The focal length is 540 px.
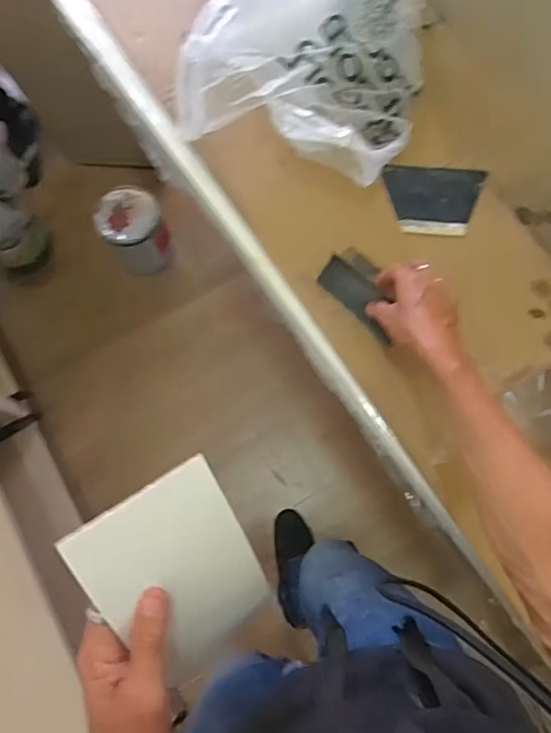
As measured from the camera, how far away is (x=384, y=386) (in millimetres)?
639

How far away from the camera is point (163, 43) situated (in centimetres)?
78.7

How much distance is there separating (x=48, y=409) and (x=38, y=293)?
0.333 m

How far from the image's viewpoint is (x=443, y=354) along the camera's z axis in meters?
0.500

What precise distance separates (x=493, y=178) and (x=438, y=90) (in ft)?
0.532

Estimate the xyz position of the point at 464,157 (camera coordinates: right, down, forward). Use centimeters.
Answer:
(26.0, -28.7, 73.2)

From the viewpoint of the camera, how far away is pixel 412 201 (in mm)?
711

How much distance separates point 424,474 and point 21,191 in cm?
117.1

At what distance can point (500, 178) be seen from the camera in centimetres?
71.1

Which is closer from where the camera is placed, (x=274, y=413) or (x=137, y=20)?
(x=137, y=20)

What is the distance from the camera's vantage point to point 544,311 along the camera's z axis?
665 millimetres

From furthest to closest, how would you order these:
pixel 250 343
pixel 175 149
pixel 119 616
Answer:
pixel 250 343 > pixel 175 149 > pixel 119 616

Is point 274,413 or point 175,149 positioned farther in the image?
point 274,413

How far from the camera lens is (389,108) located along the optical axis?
0.684 m

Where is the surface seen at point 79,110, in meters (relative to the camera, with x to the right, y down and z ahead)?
(-0.589, -0.771, 1.632)

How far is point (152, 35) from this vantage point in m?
0.785

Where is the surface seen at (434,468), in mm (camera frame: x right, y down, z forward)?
(178, 115, 611)

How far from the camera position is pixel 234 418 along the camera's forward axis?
139.9 cm

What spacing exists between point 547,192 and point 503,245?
122mm

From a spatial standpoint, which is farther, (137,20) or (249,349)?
(249,349)

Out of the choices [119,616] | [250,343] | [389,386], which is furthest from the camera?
[250,343]

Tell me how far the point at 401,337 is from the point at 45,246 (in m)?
1.236

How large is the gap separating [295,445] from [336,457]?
0.108 metres
